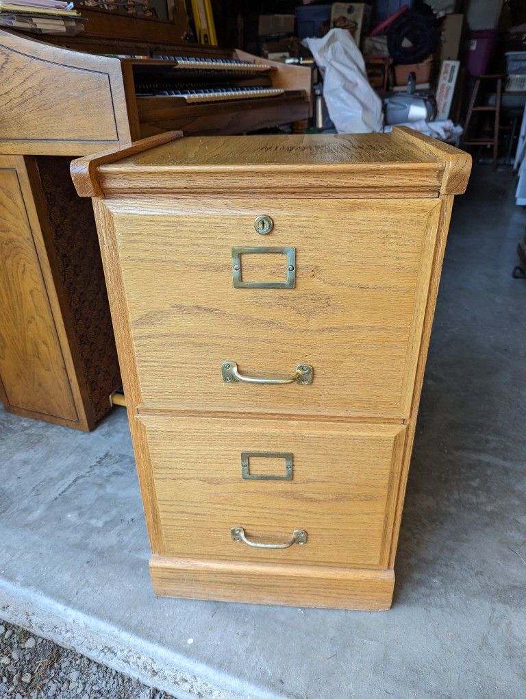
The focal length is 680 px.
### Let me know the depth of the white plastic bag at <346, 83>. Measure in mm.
I'd estimate 2347 mm.

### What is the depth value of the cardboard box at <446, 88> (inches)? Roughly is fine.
Close to 135 in.

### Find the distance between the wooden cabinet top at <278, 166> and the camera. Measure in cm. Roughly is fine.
Its depth is about 81 cm.

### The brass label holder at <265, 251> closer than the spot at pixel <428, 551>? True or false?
True

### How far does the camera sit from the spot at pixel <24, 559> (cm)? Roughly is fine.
Close to 105 cm.

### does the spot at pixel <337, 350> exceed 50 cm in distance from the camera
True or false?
True

